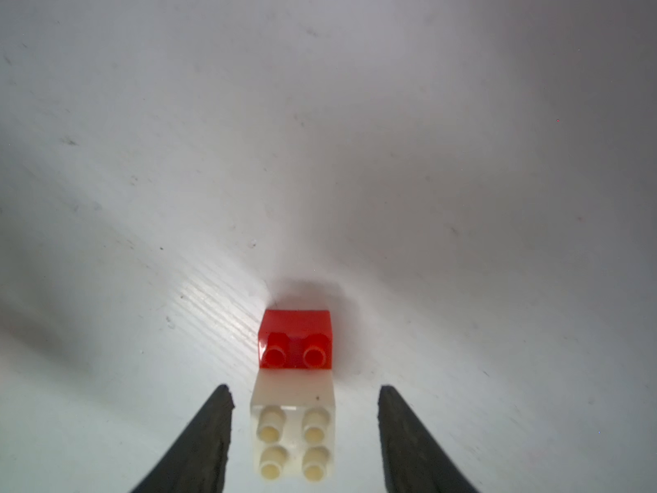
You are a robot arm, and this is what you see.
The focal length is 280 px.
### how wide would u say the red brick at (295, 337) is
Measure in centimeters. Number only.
3.1

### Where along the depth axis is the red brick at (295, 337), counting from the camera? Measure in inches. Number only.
4.5

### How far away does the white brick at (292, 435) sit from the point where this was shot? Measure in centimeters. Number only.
10.3

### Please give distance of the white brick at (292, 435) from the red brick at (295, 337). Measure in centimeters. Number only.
3.2

